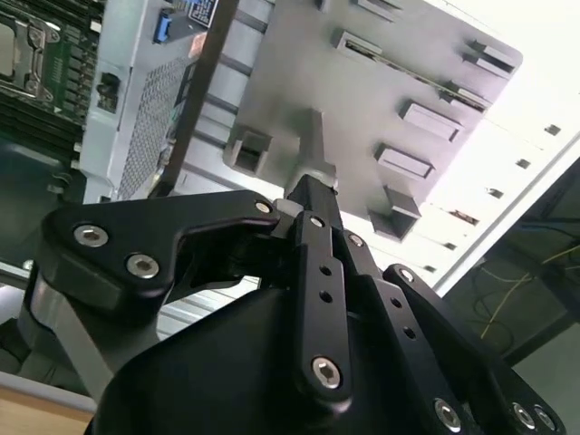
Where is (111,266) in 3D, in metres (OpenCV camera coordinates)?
(-0.035, 0.010, 0.070)

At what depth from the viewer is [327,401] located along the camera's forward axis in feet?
0.199

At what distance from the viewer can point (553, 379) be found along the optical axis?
1574 millimetres

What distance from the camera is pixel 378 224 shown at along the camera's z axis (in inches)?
14.91

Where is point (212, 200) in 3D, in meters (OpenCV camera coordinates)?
(-0.023, -0.004, 0.108)

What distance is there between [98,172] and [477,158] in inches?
13.63

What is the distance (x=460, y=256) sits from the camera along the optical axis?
0.434 meters

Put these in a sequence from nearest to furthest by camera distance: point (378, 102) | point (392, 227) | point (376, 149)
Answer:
point (378, 102) < point (376, 149) < point (392, 227)

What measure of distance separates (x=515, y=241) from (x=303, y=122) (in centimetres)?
129.4

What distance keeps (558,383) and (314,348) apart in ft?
6.620

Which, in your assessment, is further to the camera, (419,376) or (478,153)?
(478,153)

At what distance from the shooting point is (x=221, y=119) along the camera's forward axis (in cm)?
35.6

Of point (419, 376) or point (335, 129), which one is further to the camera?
point (335, 129)

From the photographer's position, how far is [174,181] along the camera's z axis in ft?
1.230

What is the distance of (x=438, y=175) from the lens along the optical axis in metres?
0.370

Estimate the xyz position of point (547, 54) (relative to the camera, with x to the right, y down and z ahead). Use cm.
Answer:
(22.9, -14.2, 31.4)

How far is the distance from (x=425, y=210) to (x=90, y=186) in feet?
1.090

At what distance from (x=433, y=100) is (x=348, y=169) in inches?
4.03

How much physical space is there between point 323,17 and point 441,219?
25.1 cm

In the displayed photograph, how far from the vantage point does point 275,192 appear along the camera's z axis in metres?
0.397

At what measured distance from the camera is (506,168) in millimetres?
373

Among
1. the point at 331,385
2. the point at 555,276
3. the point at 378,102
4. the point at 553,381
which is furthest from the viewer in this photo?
the point at 553,381

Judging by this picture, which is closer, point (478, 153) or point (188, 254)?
point (188, 254)
